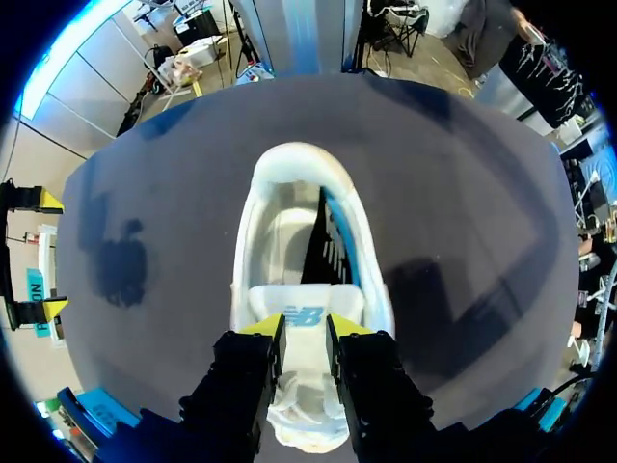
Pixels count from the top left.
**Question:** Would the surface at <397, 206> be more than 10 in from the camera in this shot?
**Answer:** No.

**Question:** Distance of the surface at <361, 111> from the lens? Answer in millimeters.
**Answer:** Roughly 227 mm.

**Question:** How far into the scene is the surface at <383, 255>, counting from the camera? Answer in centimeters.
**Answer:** Roughly 19.9 cm.

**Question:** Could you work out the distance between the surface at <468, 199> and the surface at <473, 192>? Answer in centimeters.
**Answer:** Roughly 1.8 cm.

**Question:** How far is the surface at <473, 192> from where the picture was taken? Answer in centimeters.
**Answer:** Roughly 19.9 cm.

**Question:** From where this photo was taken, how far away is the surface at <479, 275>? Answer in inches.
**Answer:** Roughly 7.2 in.

